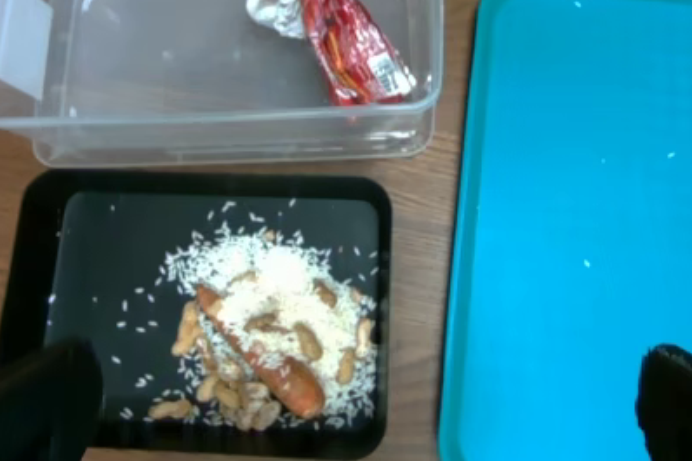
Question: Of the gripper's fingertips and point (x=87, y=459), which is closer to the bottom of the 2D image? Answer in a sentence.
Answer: Point (x=87, y=459) is closer to the bottom edge than the gripper's fingertips.

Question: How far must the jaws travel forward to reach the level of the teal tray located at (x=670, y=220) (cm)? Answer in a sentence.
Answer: The axial distance from the jaws to the teal tray located at (x=670, y=220) is 29.6 cm.

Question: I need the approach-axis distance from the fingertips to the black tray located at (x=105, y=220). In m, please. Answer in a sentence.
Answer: The remaining forward travel before the fingers are even with the black tray located at (x=105, y=220) is 0.305 m.

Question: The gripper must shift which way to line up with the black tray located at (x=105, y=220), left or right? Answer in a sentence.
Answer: The lateral correction needed for the black tray located at (x=105, y=220) is to the left.

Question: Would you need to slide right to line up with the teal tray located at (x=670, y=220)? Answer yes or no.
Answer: Yes

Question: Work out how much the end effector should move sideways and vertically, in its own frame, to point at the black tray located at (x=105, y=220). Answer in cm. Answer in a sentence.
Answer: To line the gripper up with the black tray located at (x=105, y=220) in its own frame, it should move 20.9 cm to the left and 15.7 cm down.

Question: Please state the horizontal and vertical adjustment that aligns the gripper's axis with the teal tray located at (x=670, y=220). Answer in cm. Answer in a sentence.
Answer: Aligning the claw with the teal tray located at (x=670, y=220) in the end effector's frame takes 22.6 cm to the right and 15.1 cm down.

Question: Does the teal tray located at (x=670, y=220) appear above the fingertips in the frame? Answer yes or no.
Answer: Yes.

